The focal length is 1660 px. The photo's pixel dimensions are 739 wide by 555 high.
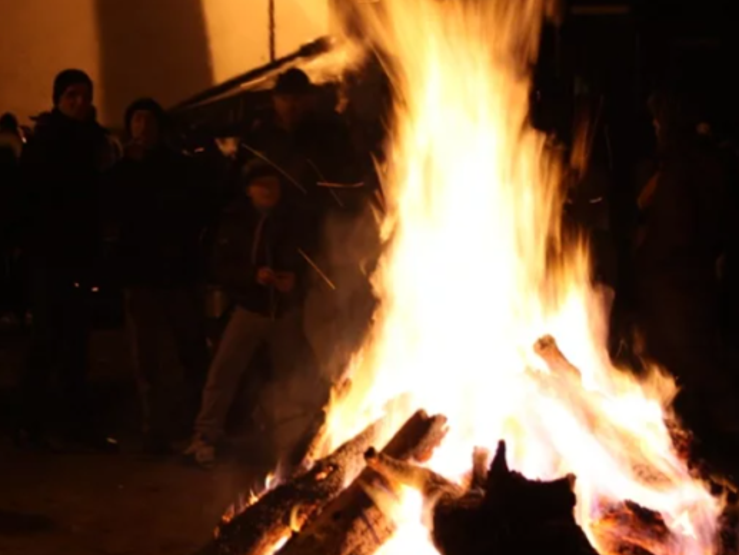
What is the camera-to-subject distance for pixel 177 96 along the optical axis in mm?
23424

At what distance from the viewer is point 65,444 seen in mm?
10372

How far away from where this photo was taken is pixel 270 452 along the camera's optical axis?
10.1 m

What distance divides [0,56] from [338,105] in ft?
42.9

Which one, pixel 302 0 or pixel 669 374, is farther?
pixel 302 0

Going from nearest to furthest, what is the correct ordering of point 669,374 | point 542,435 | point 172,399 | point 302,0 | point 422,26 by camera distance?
1. point 542,435
2. point 422,26
3. point 669,374
4. point 172,399
5. point 302,0

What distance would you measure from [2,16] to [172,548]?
17.1 m

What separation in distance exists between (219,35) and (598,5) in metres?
7.60

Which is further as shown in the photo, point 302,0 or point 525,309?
point 302,0

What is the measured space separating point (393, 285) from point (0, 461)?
3.32 meters

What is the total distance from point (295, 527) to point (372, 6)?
24.5 feet

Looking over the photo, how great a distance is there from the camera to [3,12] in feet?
77.7

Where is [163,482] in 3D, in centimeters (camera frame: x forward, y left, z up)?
(936, 117, -117)

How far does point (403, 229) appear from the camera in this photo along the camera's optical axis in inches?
308

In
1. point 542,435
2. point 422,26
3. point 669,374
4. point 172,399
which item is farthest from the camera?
point 172,399

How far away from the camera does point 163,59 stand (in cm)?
2350

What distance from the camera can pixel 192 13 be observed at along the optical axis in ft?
76.6

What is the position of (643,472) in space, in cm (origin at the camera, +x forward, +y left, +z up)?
(680, -111, -79)

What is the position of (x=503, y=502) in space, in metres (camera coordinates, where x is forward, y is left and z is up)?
(5.78, -0.47, -0.78)

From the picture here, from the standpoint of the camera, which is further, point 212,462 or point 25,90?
point 25,90

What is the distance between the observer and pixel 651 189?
9677mm

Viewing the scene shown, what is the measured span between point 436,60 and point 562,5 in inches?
578

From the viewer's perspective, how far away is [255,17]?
2300cm
